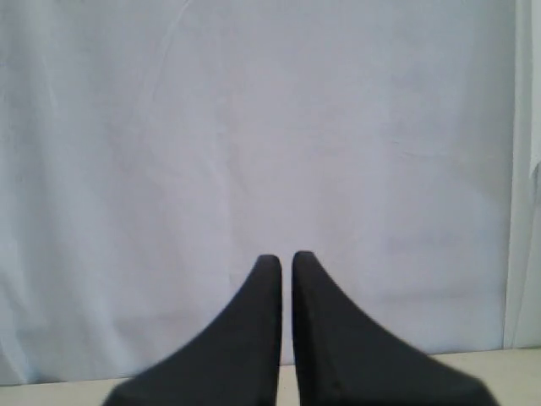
I'd like the distance from the camera to pixel column 48, row 128. roughly 27.9 inches
How much distance separates the camera from pixel column 424, row 209? roughly 27.3 inches
Q: distance between pixel column 258, row 77 and pixel column 148, row 168? roughly 9.5 inches
Let me know whether pixel column 258, row 77 is farther from the camera than 10 inches. (Y/N) Y
Camera distance of pixel column 510, row 309? roughly 27.9 inches
I need to know: is pixel column 148, row 168 over 70 inches from the camera? (Y/N) N
Give me the direct distance from pixel column 251, row 45 to pixel column 48, row 128. roughly 14.5 inches
